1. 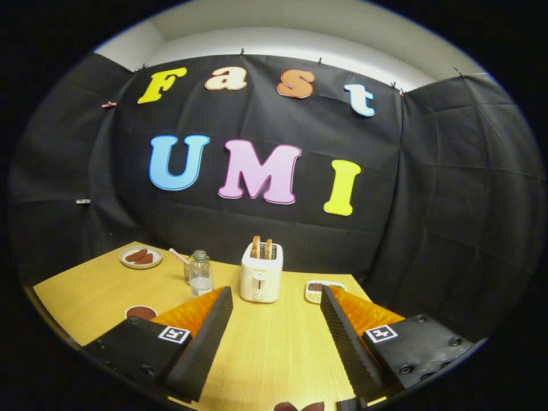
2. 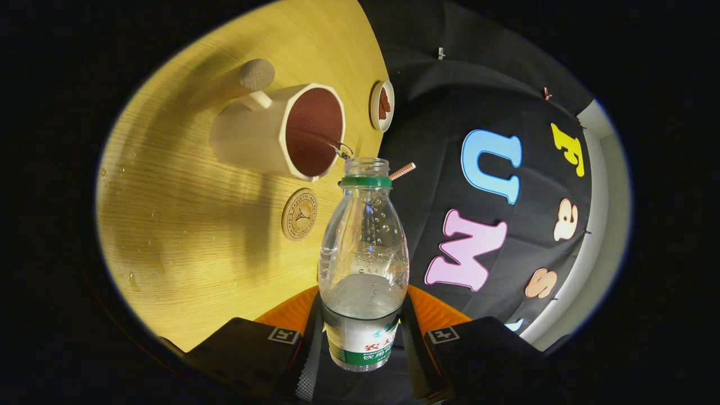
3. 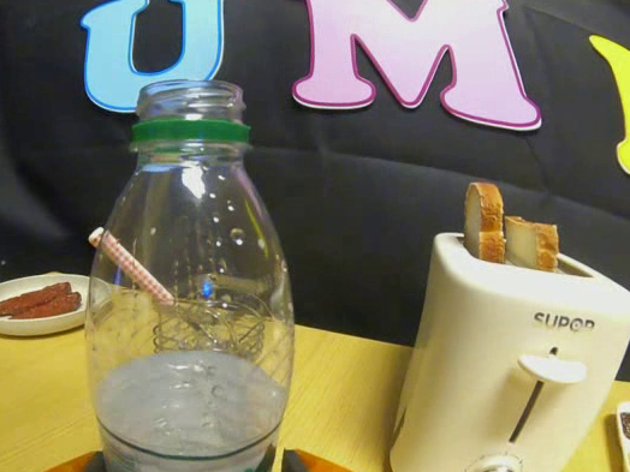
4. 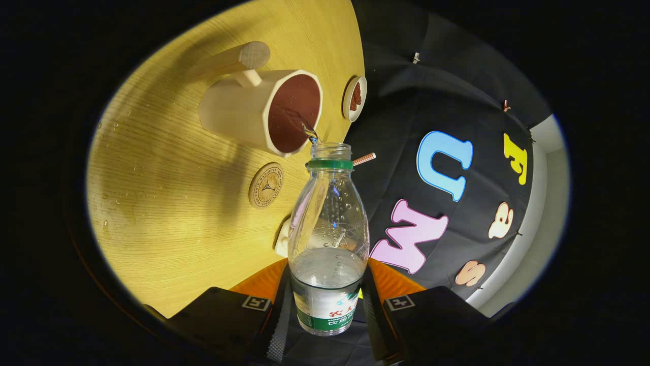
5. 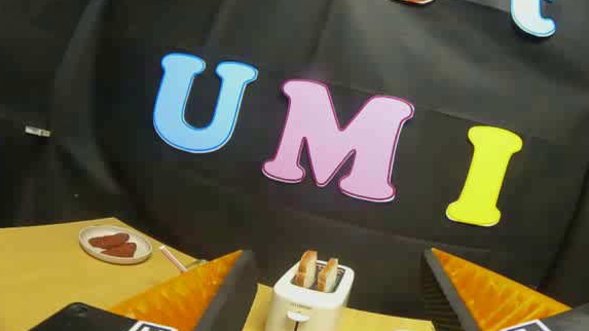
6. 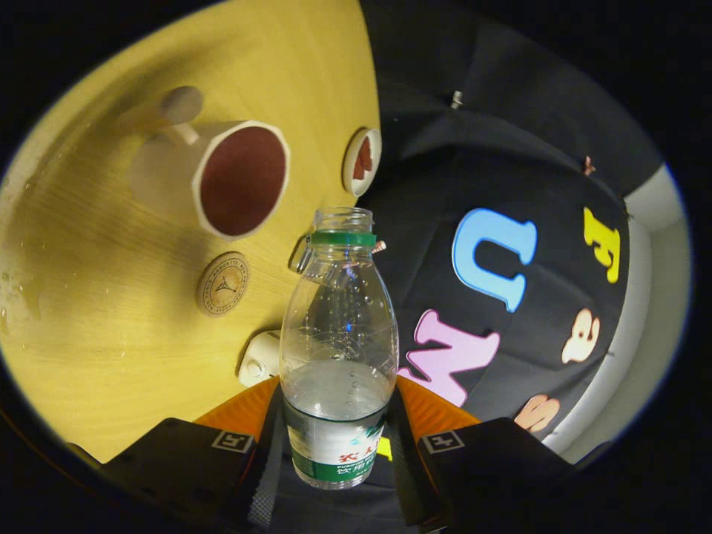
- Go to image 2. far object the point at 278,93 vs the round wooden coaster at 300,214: round wooden coaster at 300,214
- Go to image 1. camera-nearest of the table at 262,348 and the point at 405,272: table at 262,348
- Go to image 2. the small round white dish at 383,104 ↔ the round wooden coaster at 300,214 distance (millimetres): 514
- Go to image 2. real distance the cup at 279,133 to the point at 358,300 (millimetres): 126
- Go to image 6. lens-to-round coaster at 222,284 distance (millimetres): 296
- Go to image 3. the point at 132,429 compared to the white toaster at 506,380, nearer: point at 132,429
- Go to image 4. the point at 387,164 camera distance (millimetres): 681
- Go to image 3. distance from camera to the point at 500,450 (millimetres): 163
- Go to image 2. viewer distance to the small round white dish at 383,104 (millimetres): 539
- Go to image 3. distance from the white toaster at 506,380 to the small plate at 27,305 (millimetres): 557
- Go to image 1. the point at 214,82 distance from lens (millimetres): 758
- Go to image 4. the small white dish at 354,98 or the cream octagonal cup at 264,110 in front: cream octagonal cup
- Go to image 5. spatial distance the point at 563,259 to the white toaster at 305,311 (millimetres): 728
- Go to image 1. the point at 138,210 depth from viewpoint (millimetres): 833
